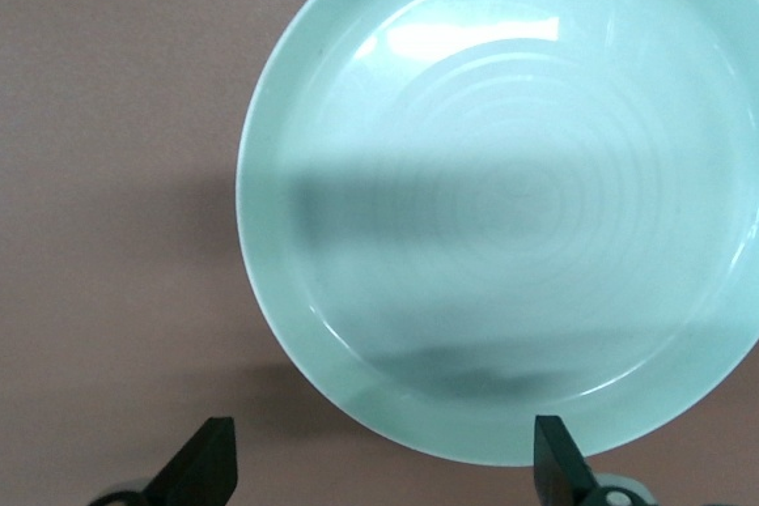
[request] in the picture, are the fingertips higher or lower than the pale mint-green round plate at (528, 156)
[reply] lower
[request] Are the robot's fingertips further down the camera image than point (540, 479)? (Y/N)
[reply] N
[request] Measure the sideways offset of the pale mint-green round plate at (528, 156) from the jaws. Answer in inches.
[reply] 1.9 right
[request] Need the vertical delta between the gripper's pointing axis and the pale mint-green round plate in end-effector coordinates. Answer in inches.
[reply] 3.5 up
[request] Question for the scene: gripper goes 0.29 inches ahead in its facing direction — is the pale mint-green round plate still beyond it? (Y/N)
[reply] Y
